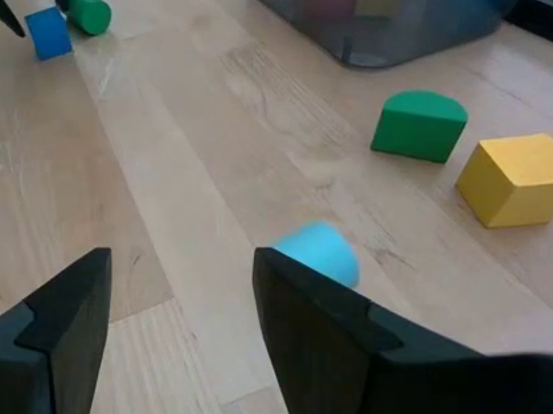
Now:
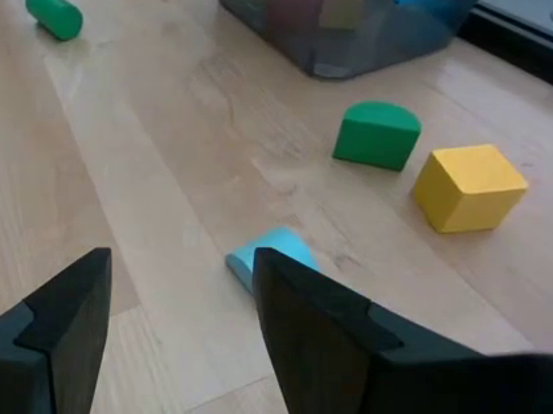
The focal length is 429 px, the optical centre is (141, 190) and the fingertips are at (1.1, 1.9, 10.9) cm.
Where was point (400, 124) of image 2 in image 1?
[444, 114]
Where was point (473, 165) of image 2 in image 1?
[525, 156]
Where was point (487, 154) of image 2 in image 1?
[541, 143]
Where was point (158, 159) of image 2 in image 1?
[190, 152]
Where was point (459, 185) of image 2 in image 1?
[510, 177]
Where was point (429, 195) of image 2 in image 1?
[476, 187]
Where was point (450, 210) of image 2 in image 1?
[500, 204]
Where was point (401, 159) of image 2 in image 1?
[445, 150]
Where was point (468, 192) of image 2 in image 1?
[521, 184]
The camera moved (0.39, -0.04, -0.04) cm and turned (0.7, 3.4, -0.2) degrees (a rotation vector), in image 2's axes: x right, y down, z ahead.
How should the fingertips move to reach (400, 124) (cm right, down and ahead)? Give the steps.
In image 1: (444, 114)
Lens distortion: small
Corrected for the turn = (444, 114) rotated by (-0.7, -3.4, 0.2) degrees = (407, 123)
Shift in x = 407 − 400 = 7 px, too small to triangulate
Estimated depth ≈ 22.6 cm
Right of the camera = (x − centre x) × depth / focal length = (400 − 141) × 22.6 / 429 = 13.6 cm
Down from the camera = (y − centre y) × depth / focal length = (124 − 190) × 22.6 / 429 = -3.5 cm
Offset = (right, down, depth) − fingertips = (13.6, -3.5, 22.6) − (1.1, 1.9, 10.9) = (12.5, -5.4, 11.7) cm
Between the fingers? no
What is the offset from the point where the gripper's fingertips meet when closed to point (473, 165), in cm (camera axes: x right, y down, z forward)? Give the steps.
In image 1: (525, 156)
Lens distortion: small
Corrected for the turn = (525, 156) rotated by (-0.7, -3.4, 0.2) degrees = (481, 164)
Shift in x = 481 − 473 = 8 px, too small to triangulate
Estimated depth ≈ 20.1 cm
Right of the camera = (x − centre x) × depth / focal length = (473 − 141) × 20.1 / 429 = 15.6 cm
Down from the camera = (y − centre y) × depth / focal length = (165 − 190) × 20.1 / 429 = -1.2 cm
Offset = (right, down, depth) − fingertips = (15.6, -1.2, 20.1) − (1.1, 1.9, 10.9) = (14.5, -3.1, 9.2) cm
Between the fingers? no
